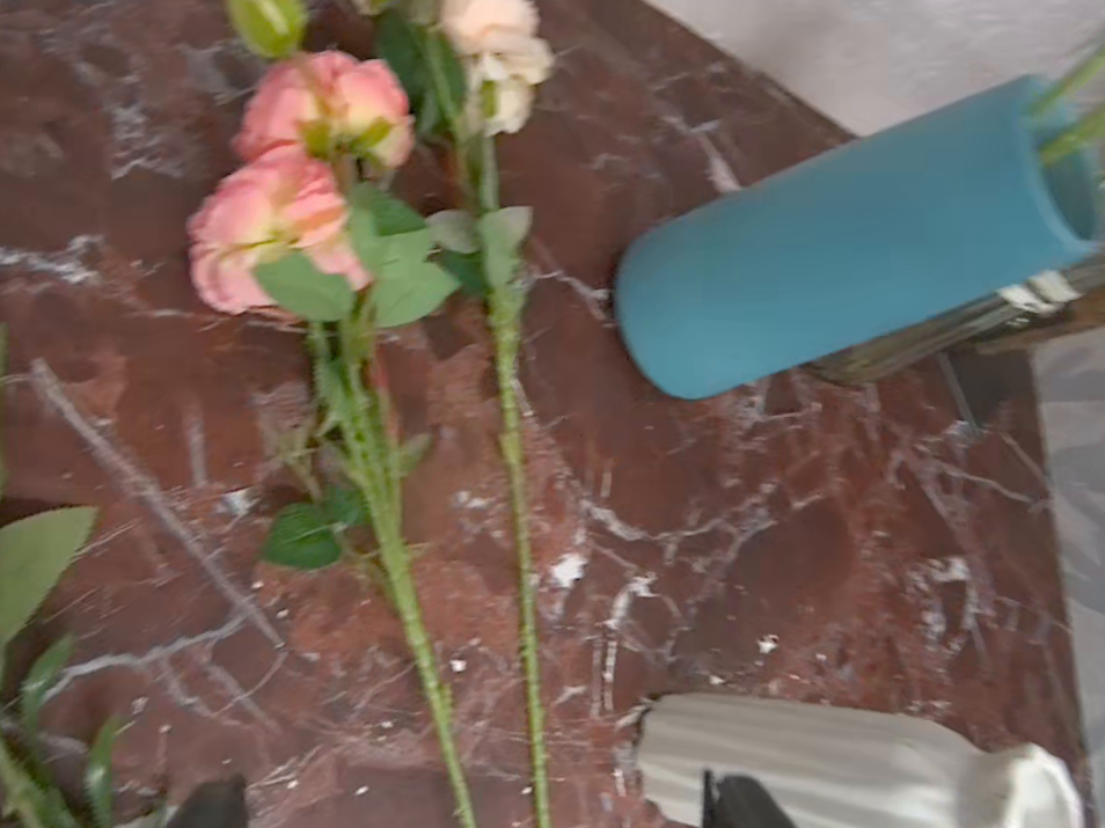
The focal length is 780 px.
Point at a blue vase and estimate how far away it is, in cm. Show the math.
Position in the image: (917, 217)
Endpoints: (821, 154), (888, 331)
Apparent span = √((888 - 821)² + (331 - 154)²) = 189 px
True span ≈ 8.3 cm
Depth = focal length × true span / apparent span = 780 × 8.3 / 189 = 34.3 cm
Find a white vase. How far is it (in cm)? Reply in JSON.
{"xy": [926, 814], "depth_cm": 28.4}
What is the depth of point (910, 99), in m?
0.660
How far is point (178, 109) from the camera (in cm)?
34.8
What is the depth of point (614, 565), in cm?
42.7
